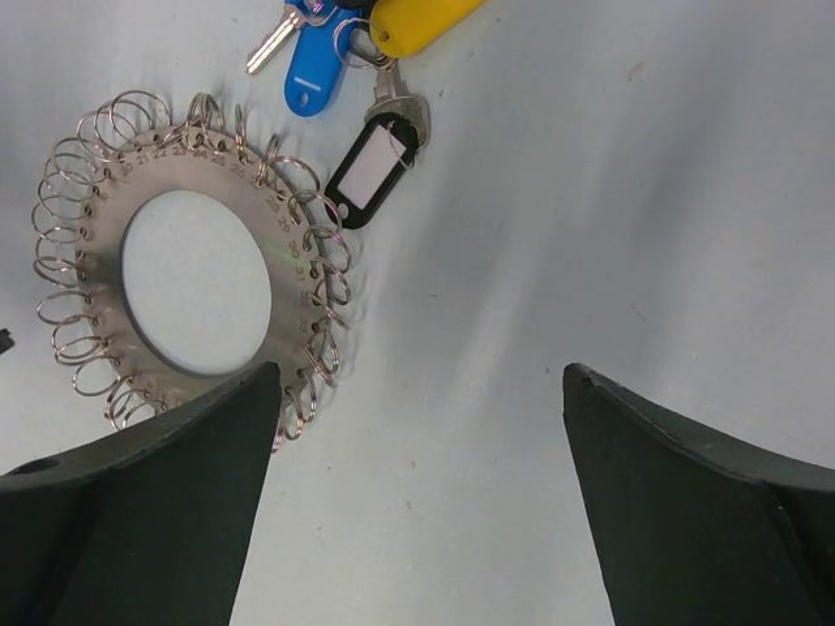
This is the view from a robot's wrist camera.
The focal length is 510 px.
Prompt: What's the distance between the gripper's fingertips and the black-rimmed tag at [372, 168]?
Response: 9 centimetres

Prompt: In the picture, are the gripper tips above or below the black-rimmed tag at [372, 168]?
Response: below

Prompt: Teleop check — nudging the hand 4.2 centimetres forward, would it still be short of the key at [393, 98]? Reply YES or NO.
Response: YES

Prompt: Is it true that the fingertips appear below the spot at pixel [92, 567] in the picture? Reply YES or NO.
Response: NO

